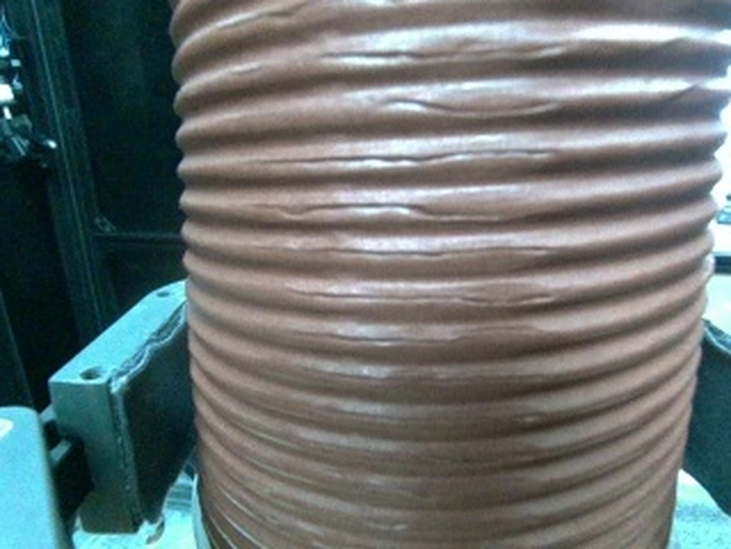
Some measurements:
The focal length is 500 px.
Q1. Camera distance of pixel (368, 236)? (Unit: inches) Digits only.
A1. 2.0

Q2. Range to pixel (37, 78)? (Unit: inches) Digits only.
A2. 41.9

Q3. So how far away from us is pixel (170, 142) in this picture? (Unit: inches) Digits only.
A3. 47.0

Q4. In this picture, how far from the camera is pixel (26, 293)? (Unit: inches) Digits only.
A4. 45.7

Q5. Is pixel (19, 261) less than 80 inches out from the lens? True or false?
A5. true

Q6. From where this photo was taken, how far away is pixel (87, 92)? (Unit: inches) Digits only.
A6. 45.2

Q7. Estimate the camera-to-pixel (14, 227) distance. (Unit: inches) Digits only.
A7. 44.1

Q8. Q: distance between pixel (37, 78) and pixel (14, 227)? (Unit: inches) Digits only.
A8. 12.8

